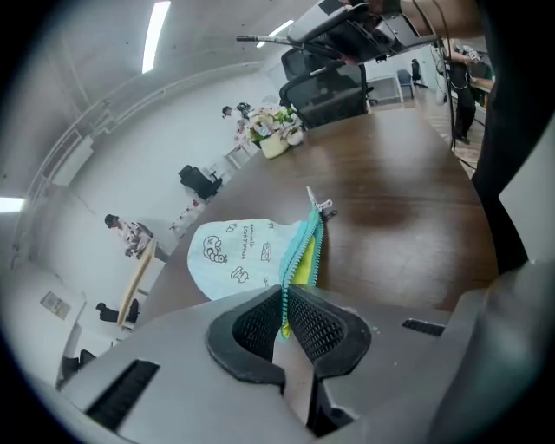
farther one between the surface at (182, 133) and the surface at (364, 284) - The surface at (182, 133).
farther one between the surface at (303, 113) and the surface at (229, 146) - The surface at (229, 146).
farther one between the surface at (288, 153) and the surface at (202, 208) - The surface at (202, 208).
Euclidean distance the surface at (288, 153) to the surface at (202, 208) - 8ft.
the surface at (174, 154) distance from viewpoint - 7ft.
